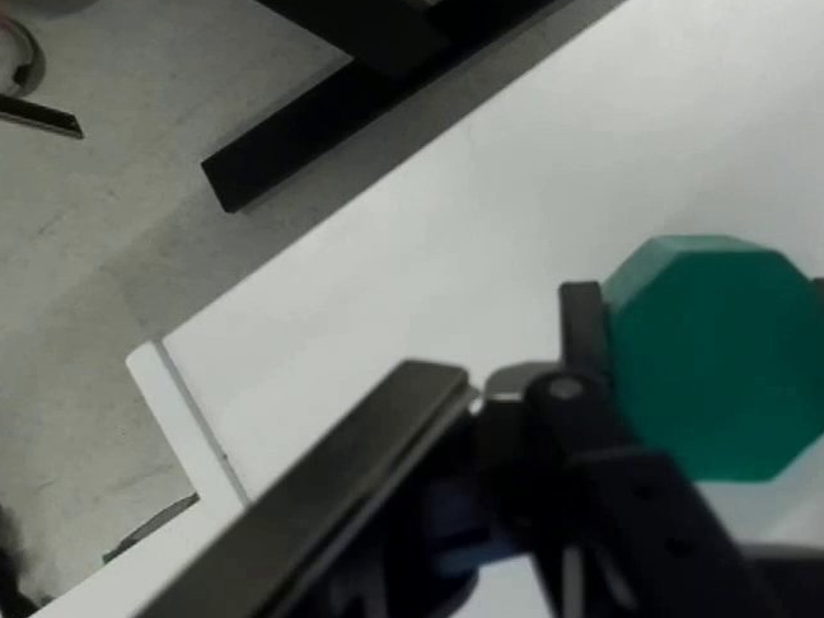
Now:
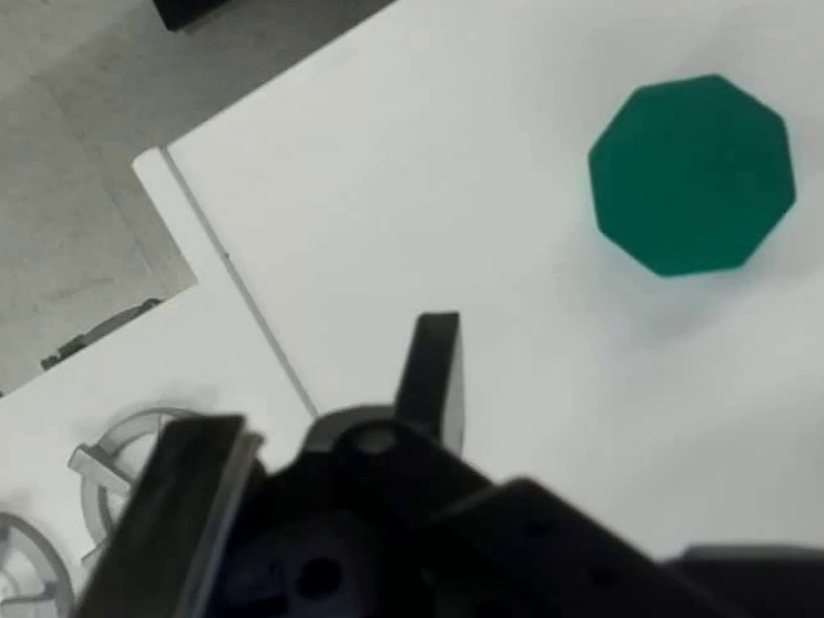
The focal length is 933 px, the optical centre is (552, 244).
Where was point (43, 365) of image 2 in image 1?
[104, 560]
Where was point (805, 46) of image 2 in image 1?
out of view
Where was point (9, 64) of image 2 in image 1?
[76, 256]
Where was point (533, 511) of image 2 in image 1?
on the gripper
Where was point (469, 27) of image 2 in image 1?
[475, 189]
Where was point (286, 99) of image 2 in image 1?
[284, 281]
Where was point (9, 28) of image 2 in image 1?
[77, 222]
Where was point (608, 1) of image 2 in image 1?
[623, 150]
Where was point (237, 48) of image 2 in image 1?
[291, 225]
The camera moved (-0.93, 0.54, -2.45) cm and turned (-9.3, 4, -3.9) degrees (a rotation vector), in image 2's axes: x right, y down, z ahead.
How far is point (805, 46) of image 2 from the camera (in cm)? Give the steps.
Match in image 1: out of view, so can't triangulate
Depth ~ 21.2 cm
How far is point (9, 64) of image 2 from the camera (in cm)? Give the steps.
Match in image 1: (76, 256)
Lens distortion: small
With the camera's turn undone = (76, 256) rotated by (9.3, -4, 3.9) degrees = (-11, 64)
Shift in x = -11 - 9 = -20 px
Pixels from centre = -11 - 552 = -563 px
Depth = (focal length * move right - pixels from centre * move ahead) / shift = (933 * (-0.93) - (-563) * (-2.45)) / (-20) = (-867.69 - 1379.35) / (-20) = -2247.04 / (-20) = 112.4 cm
